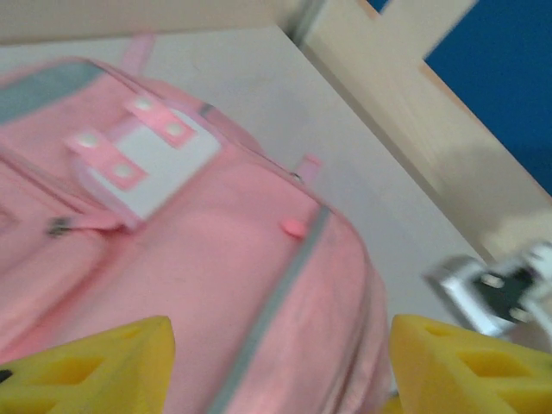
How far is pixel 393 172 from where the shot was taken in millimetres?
581

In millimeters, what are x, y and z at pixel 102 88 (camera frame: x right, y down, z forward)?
(-145, -97, 280)

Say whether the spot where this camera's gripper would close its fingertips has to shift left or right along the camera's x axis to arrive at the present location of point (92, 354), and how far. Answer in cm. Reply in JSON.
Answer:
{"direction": "left", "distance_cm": 4.1}

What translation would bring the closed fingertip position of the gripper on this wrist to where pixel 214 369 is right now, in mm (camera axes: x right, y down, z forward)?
(-39, 64, 109)

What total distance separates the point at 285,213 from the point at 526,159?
0.45m

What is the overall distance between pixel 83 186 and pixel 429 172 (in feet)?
1.88

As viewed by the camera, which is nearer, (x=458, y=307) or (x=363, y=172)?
(x=458, y=307)

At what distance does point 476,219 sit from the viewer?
595mm

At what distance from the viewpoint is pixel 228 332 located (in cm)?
21.6

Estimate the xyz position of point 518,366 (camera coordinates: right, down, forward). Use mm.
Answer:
(47, 32, 65)

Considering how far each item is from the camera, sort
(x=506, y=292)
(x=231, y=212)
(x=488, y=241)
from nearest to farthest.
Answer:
1. (x=506, y=292)
2. (x=231, y=212)
3. (x=488, y=241)

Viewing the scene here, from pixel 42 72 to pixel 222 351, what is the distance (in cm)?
26.7

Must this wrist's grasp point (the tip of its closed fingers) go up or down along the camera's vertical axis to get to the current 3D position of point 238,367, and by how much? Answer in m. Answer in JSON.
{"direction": "down", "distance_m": 0.065}

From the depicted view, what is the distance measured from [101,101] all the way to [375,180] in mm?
411

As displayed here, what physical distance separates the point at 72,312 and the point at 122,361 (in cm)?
15.3

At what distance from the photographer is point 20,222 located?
0.20 meters

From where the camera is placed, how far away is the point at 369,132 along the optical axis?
610 millimetres

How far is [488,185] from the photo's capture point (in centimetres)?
56.2

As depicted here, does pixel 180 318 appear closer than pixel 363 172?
Yes

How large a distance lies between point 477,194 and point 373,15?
0.36 metres

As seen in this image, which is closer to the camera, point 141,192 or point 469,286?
point 469,286

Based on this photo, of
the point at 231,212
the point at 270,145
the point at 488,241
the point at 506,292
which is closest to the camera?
the point at 506,292

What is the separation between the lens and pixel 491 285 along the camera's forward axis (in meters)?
0.17

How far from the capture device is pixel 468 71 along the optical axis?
52.3 cm

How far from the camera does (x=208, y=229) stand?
248 millimetres

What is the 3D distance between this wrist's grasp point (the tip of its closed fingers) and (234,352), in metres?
0.13

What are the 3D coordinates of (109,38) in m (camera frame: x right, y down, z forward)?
(-0.228, -0.227, 0.457)
